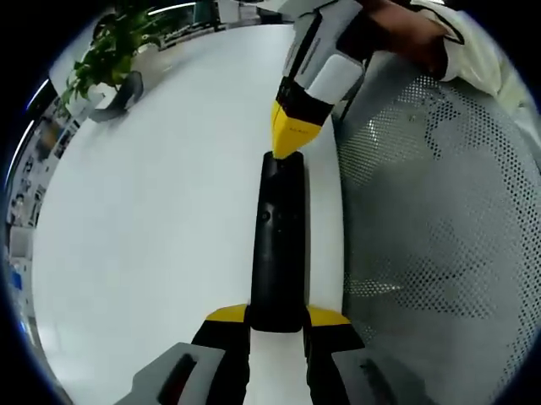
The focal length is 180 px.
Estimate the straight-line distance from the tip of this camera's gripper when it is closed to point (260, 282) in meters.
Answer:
0.019

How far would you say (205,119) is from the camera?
203mm

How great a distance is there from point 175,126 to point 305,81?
0.219 m

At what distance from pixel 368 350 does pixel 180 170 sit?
0.219 meters

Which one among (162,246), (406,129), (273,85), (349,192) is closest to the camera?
(406,129)

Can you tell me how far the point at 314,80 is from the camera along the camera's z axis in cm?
6.9

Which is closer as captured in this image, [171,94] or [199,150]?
[199,150]

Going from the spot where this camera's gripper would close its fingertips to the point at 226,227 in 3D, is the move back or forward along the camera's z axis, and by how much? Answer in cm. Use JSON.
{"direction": "forward", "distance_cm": 2.4}

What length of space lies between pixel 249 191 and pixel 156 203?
0.105 meters

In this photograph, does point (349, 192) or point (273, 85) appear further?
point (273, 85)

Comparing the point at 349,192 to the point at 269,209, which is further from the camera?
the point at 349,192

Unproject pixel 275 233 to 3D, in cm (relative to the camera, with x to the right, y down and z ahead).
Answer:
(-0.3, 1.2, 11.7)

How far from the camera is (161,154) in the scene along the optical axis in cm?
18.5

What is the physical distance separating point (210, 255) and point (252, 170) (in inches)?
3.43

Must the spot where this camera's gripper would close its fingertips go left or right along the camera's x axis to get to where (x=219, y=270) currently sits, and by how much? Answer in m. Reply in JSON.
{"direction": "left", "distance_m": 0.046}

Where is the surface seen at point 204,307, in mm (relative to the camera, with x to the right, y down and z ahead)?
(-62, 75, 124)

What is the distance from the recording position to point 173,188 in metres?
0.165

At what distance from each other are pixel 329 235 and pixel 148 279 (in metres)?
0.173

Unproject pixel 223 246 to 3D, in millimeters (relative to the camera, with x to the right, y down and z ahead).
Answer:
(-46, 26, 142)

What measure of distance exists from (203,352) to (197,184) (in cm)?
15.2

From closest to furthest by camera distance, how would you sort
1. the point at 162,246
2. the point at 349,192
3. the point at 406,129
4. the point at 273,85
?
the point at 406,129
the point at 162,246
the point at 349,192
the point at 273,85

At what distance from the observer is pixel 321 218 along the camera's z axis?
14.5 cm

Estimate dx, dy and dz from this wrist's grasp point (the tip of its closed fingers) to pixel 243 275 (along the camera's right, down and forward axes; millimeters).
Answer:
(-26, -3, 9)

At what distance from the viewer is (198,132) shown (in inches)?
7.64

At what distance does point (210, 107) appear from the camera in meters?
0.213

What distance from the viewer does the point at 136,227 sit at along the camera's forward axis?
0.150 meters

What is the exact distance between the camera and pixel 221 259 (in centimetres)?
13.8
